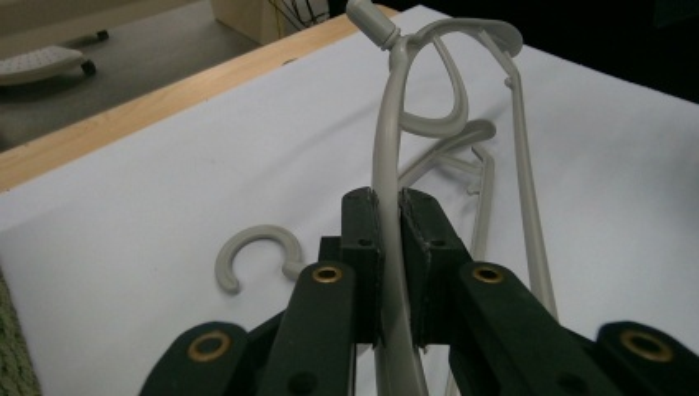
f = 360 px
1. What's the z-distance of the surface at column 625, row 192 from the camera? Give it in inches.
13 inches
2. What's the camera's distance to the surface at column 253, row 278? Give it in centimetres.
27 centimetres
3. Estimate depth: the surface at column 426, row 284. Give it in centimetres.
7 centimetres
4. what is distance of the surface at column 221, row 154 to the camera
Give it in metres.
0.35 metres
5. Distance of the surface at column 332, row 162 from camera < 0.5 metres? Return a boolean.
true
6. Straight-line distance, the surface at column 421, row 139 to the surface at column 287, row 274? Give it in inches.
8 inches
